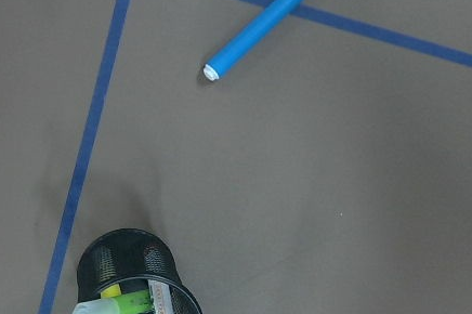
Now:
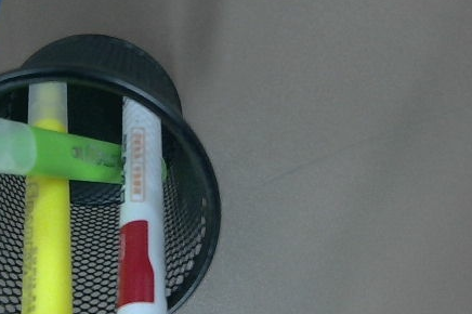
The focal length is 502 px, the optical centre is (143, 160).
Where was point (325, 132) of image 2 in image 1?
[252, 263]
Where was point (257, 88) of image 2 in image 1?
[212, 244]
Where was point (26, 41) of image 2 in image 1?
[88, 236]
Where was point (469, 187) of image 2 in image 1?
[336, 282]
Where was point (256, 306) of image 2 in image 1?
out of view
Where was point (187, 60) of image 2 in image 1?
[174, 235]
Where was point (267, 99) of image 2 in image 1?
[219, 249]
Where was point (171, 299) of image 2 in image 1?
out of view
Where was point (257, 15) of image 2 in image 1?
[207, 209]
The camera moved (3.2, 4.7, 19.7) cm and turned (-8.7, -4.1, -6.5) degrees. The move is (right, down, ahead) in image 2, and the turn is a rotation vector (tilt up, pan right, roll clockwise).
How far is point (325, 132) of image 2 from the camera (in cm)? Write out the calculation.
In image 1: (252, 263)
Lens distortion: small
Without the rotation = (252, 263) rotated by (8.7, 4.1, 6.5) degrees = (279, 200)
Disparity in y = 200 - 132 = 68 px
Pixels from centre = 200 - 160 = 40 px
Depth = (focal length * move down - pixels from centre * move ahead) / disparity = (502 * 4.7 - 40 * 19.7) / 68 = (2359.4 - 788) / 68 = 1571.4 / 68 = 23.1 cm
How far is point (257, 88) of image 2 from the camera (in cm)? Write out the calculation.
In image 1: (212, 244)
Lens distortion: small
Without the rotation = (212, 244) rotated by (8.7, 4.1, 6.5) degrees = (242, 177)
Disparity in y = 177 - 88 = 89 px
Pixels from centre = 177 - 160 = 17 px
Depth = (focal length * move down - pixels from centre * move ahead) / disparity = (502 * 4.7 - 17 * 19.7) / 89 = (2359.4 - 334.9) / 89 = 2024.5 / 89 = 22.7 cm
